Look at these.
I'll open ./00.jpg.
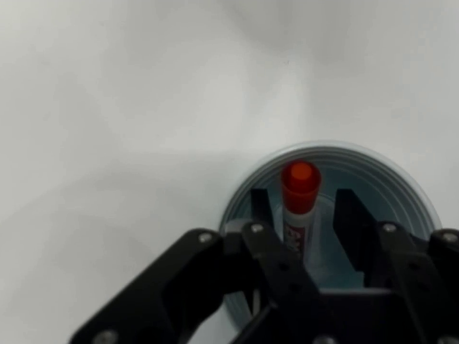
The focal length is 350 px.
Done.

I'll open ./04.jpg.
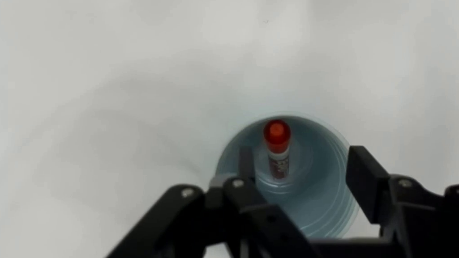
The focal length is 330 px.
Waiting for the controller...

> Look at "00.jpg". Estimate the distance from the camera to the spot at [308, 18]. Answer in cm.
It's roughly 26.7cm from the lens.
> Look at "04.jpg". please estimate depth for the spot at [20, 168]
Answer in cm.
The camera is 35.4cm from the spot at [20, 168].
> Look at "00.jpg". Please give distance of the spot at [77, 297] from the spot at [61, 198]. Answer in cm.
They're about 7.9cm apart.
